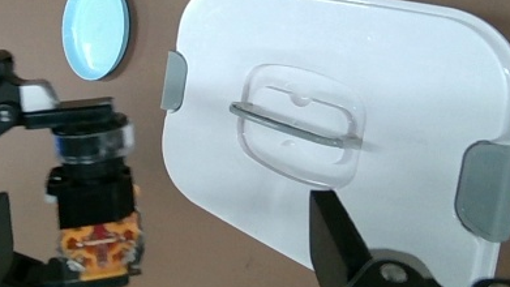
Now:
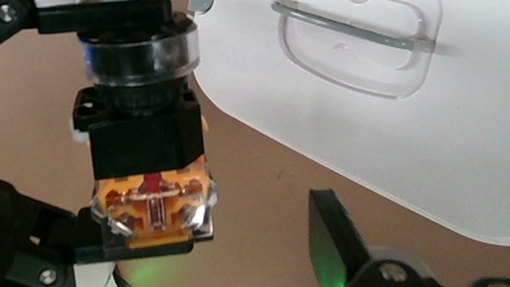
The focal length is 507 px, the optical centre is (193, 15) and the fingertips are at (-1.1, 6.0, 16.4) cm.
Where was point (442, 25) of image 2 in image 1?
[367, 126]
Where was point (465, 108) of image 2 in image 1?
[387, 198]
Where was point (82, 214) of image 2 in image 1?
[51, 262]
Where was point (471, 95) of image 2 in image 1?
[392, 187]
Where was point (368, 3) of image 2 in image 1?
[308, 106]
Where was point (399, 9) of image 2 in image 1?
[333, 112]
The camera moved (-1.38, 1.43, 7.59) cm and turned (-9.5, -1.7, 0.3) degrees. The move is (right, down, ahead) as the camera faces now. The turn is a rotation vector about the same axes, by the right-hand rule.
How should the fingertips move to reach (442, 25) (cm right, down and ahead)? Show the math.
Same point in image 1: (367, 126)
Lens distortion: small
Without the rotation = (367, 126) rotated by (9.5, 1.7, -0.3) degrees = (380, 40)
Disparity in x = 380 - 442 = -62 px
Pixels from centre = 380 - 193 = 187 px
Depth = (focal length · move right - pixels from centre · move ahead) / disparity = (507 · (-1.38) - 187 · 7.59) / (-62) = (-699.66 - 1419.33) / (-62) = -2118.99 / (-62) = 34.2 cm
Right of the camera ≈ 17.0 cm
Down from the camera ≈ 0.7 cm
Offset = (right, down, depth) - fingertips = (17.0, 0.7, 34.2) - (-1.1, 6.0, 16.4) = (18.1, -5.3, 17.8) cm
Between the fingers? no
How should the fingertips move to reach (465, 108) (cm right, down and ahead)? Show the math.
Same point in image 1: (387, 198)
Lens distortion: small
Without the rotation = (387, 198) rotated by (9.5, 1.7, -0.3) degrees = (396, 108)
Disparity in x = 396 - 465 = -69 px
Pixels from centre = 396 - 193 = 203 px
Depth = (focal length · move right - pixels from centre · move ahead) / disparity = (507 · (-1.38) - 203 · 7.59) / (-69) = (-699.66 - 1540.77) / (-69) = -2240.43 / (-69) = 32.5 cm
Right of the camera ≈ 17.6 cm
Down from the camera ≈ 6.1 cm
Offset = (right, down, depth) - fingertips = (17.6, 6.1, 32.5) - (-1.1, 6.0, 16.4) = (18.7, 0.1, 16.1) cm
Between the fingers? no
